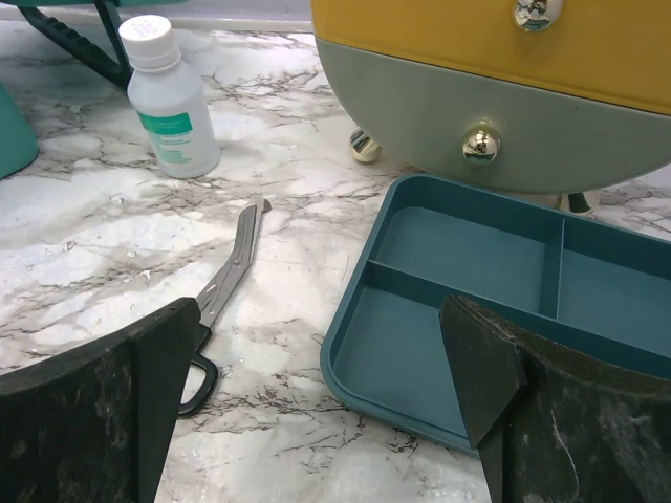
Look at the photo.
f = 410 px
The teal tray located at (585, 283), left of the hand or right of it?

right

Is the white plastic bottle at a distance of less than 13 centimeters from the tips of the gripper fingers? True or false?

false

